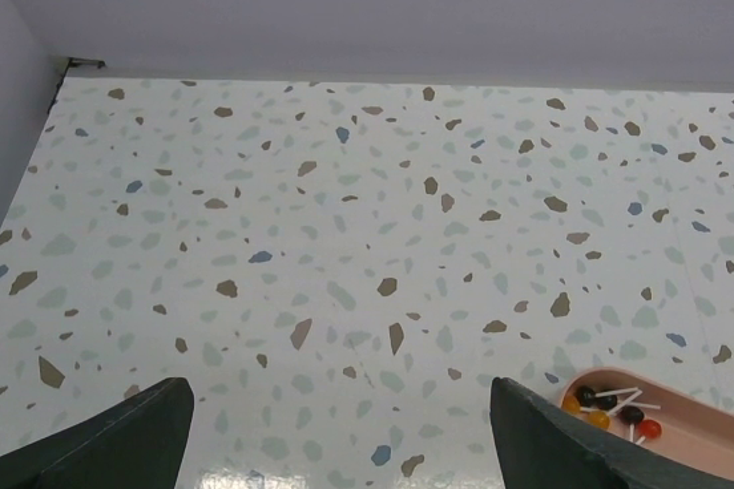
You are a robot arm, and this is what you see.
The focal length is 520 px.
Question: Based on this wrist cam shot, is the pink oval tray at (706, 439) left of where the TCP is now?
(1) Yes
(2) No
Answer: (2) No

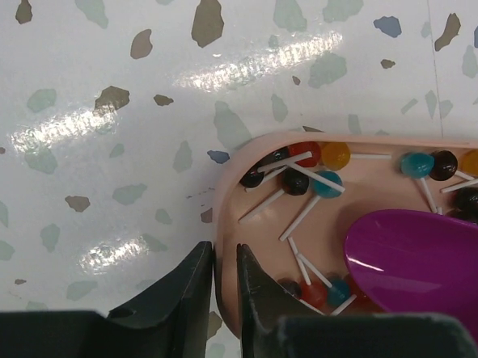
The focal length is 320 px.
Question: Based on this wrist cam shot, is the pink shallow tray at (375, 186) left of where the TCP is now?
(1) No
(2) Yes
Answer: (1) No

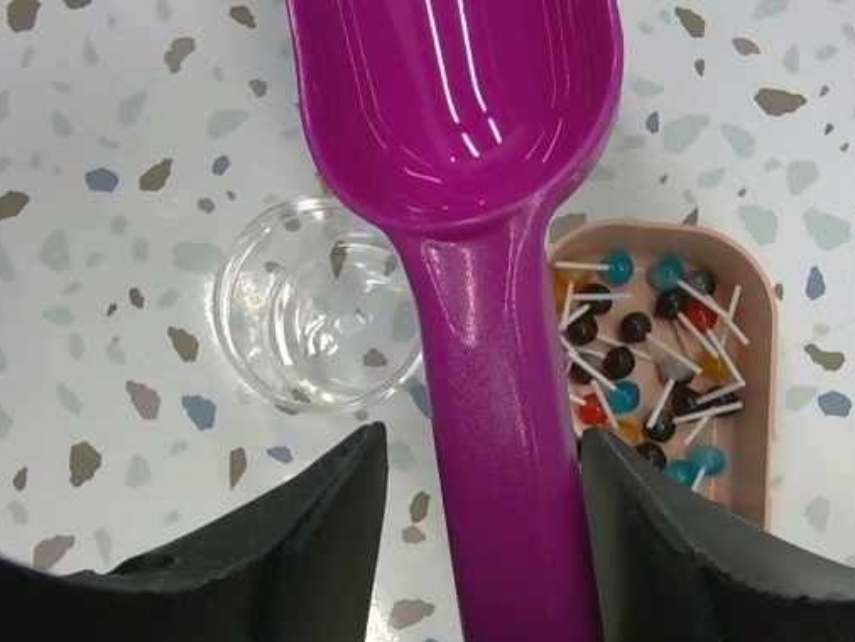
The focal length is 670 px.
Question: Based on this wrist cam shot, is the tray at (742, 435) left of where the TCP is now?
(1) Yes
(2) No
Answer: (2) No

